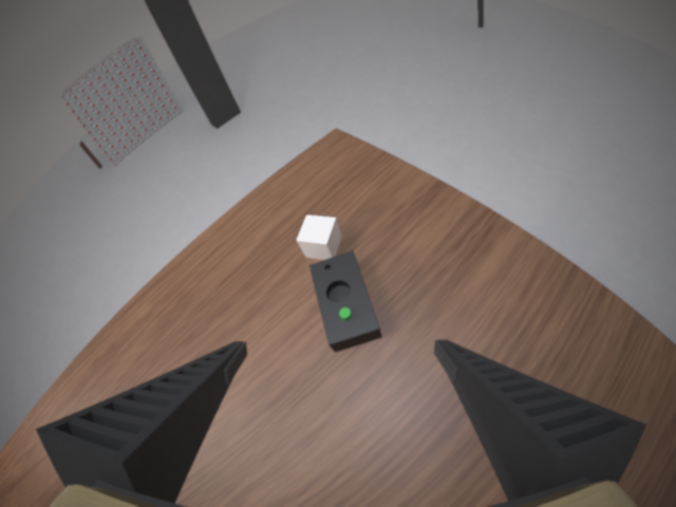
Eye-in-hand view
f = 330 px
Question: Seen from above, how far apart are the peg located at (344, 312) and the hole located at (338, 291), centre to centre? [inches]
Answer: 0.9

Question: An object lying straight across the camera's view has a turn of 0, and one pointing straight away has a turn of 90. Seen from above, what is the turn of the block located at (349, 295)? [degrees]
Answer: 76

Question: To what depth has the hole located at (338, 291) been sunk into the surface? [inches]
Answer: 0.4

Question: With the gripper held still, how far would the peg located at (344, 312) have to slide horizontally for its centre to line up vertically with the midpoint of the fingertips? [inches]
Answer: 2.1

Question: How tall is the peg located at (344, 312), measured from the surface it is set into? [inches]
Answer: 0.3

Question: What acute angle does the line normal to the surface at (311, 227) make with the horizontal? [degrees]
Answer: 90

